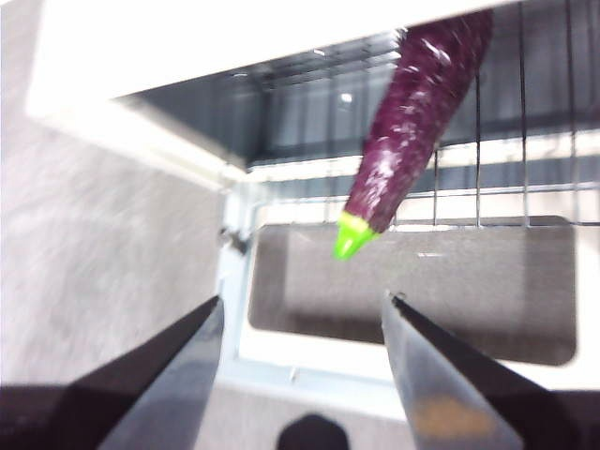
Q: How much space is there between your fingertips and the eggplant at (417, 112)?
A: approx. 0.126 m
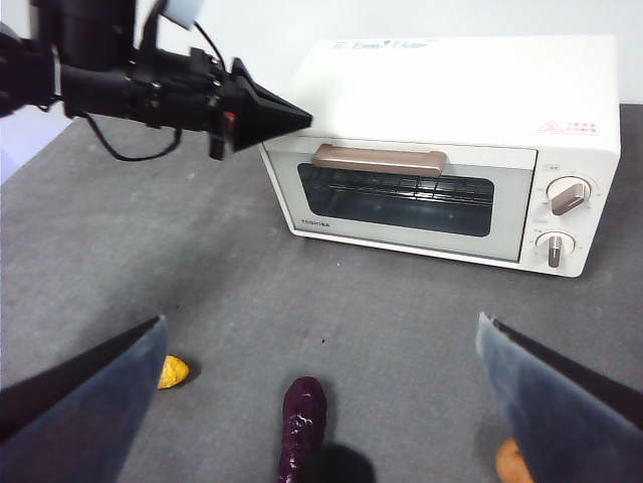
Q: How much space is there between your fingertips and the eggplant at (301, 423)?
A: approx. 0.345 m
